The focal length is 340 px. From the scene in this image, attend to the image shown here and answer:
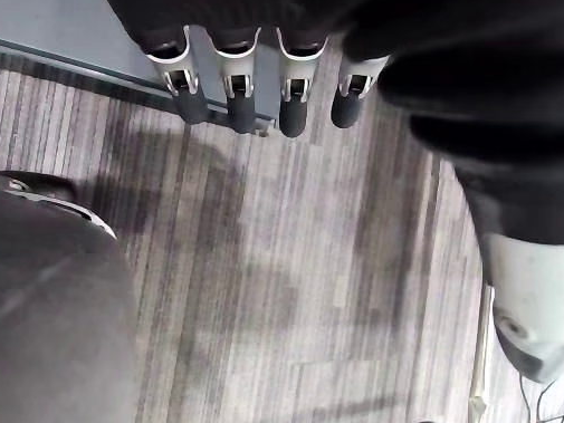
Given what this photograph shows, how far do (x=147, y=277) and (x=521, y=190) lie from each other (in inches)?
23.16

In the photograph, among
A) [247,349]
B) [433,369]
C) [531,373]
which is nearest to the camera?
[531,373]

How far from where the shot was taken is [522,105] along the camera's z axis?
0.06 m

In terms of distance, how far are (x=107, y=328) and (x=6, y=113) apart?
19.75 inches

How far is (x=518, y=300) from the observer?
0.11m

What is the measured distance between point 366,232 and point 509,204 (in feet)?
2.26

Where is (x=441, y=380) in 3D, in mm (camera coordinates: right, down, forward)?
(401, 423, 856)

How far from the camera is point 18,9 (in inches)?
14.84

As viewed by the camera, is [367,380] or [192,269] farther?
[367,380]

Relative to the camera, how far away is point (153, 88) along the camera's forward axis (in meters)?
0.44

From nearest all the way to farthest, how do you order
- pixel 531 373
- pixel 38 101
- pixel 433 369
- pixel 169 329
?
pixel 531 373 < pixel 38 101 < pixel 169 329 < pixel 433 369

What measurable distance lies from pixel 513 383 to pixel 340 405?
0.57 meters

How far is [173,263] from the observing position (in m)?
0.59

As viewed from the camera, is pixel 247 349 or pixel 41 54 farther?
pixel 247 349

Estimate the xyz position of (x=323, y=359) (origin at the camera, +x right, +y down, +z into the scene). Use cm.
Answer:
(8.8, 31.3, 71.8)

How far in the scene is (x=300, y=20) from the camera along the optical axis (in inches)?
2.87

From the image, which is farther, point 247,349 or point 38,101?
point 247,349

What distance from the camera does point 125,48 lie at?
1.385 feet

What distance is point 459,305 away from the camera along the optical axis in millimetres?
872

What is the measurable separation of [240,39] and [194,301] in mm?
558

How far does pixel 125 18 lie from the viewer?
0.270 ft

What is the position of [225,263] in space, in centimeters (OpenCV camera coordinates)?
(-10.5, 9.7, 62.8)

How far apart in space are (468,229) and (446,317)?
231mm
